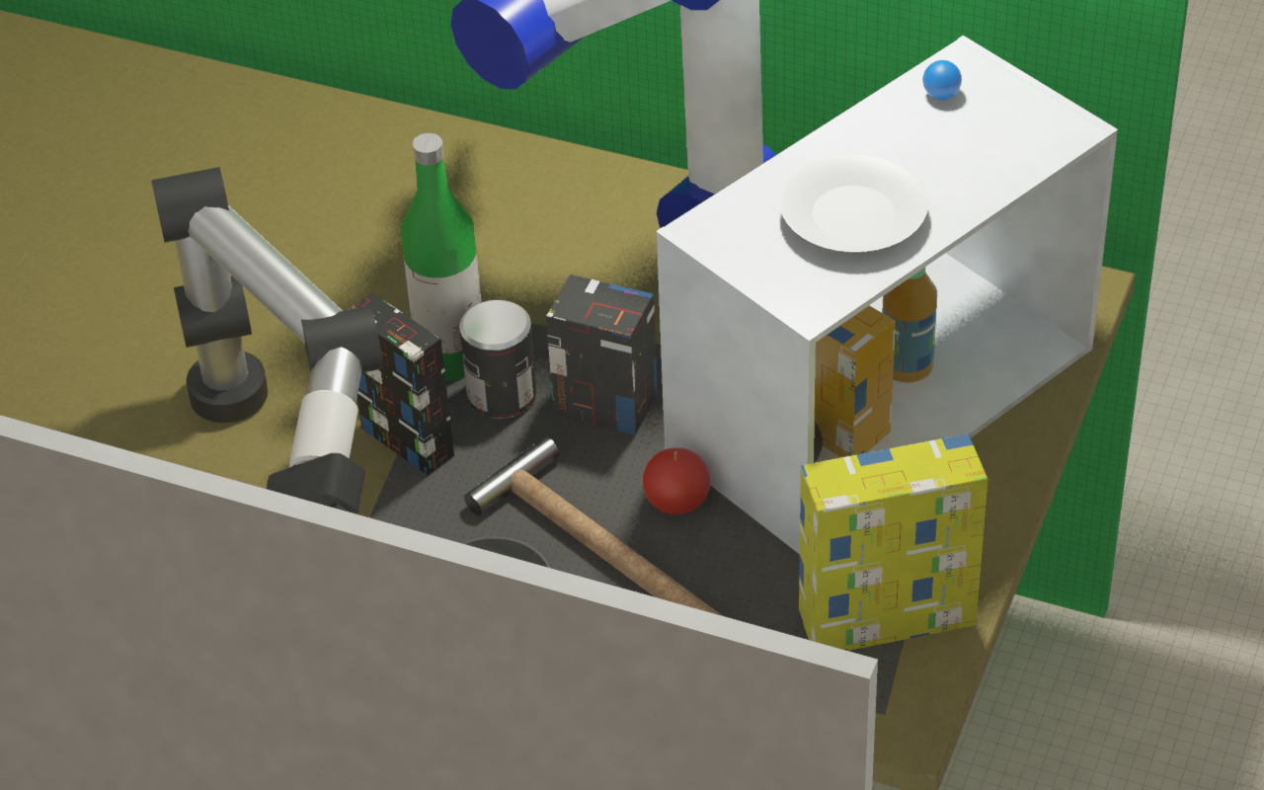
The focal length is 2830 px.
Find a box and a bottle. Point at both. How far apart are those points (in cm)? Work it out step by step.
Box: pixel (602, 354), depth ≈ 290.3 cm
Bottle: pixel (439, 254), depth ≈ 291.0 cm
Offset across the image ≈ 19.6 cm
Depth offset = 291.0 − 290.3 = 0.7 cm
Distance = √(offset across the image² + depth offset²) = √(19.6² + 0.7²) = 19.6 cm
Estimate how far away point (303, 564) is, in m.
2.311
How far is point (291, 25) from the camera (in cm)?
340.1
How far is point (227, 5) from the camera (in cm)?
341.8
